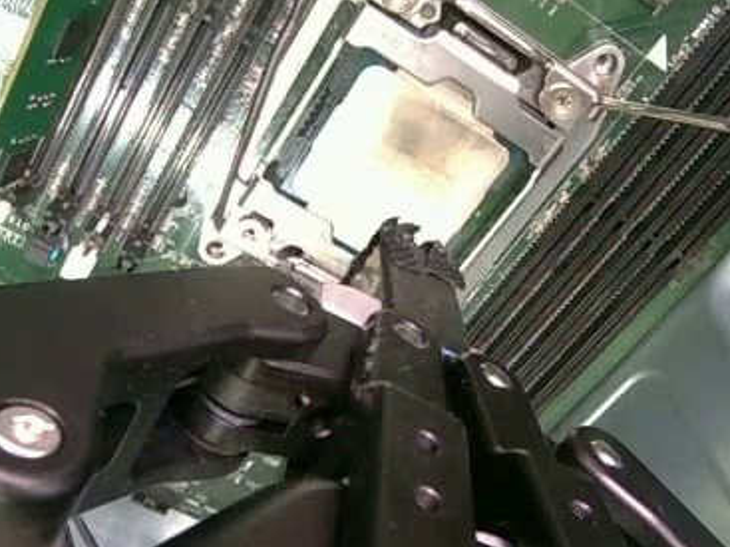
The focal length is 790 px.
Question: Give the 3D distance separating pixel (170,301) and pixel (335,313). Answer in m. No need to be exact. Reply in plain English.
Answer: A straight line from pixel (170,301) to pixel (335,313) would be 0.04 meters long.

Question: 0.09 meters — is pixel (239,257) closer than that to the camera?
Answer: no

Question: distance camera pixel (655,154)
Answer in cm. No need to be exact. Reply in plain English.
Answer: From the viewpoint of this photo, pixel (655,154) is 20 centimeters away.

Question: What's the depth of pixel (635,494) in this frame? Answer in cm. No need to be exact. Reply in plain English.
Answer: Pixel (635,494) lies at roughly 11 centimeters from the camera.

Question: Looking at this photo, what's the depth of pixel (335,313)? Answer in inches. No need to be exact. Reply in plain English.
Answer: The camera sees pixel (335,313) at a depth of 5 inches.

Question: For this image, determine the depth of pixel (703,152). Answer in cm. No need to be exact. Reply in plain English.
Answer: Pixel (703,152) lies at roughly 20 centimeters from the camera.

